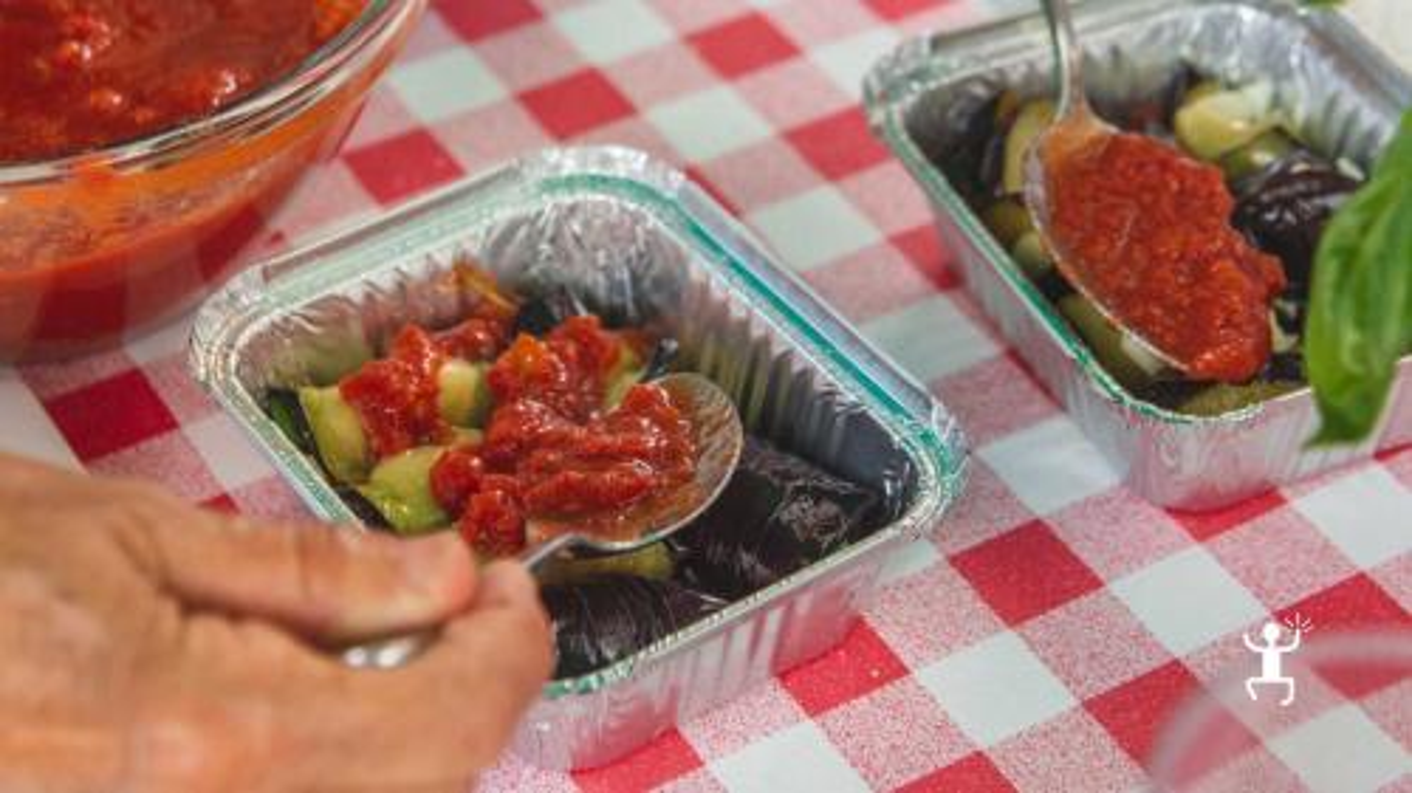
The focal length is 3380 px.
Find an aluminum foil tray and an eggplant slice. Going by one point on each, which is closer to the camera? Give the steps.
Aluminum foil tray: at (622, 280), depth ≈ 74.5 cm
Eggplant slice: at (772, 523), depth ≈ 67.5 cm
Depths: 67.5 < 74.5
Closer: eggplant slice
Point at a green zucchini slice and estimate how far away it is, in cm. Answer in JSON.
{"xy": [337, 433], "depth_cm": 69.8}
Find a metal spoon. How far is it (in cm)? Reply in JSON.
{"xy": [628, 523], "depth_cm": 67.2}
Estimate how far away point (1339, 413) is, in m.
0.54
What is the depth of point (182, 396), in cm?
74.8
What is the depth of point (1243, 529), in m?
0.72
